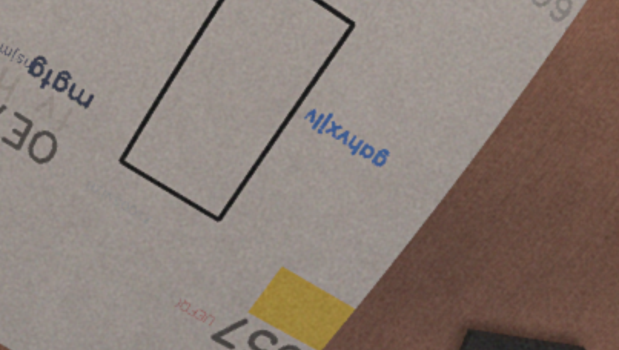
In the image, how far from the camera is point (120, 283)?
21.8 cm

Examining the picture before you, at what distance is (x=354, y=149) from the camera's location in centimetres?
20.9

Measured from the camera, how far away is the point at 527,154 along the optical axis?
214mm

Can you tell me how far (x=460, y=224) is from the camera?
220 mm

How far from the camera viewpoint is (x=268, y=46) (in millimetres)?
197

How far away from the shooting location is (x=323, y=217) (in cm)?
21.5

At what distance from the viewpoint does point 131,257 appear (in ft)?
0.706
